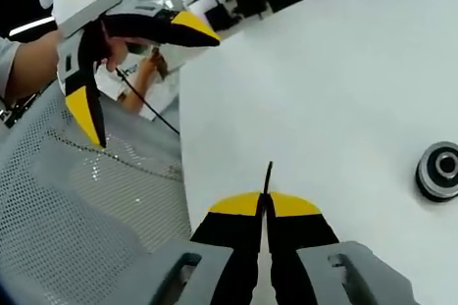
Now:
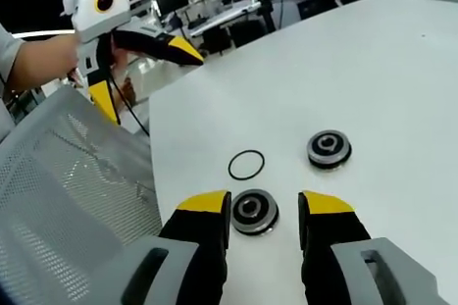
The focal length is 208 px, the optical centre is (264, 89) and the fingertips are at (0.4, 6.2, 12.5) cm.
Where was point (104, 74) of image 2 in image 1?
[85, 76]
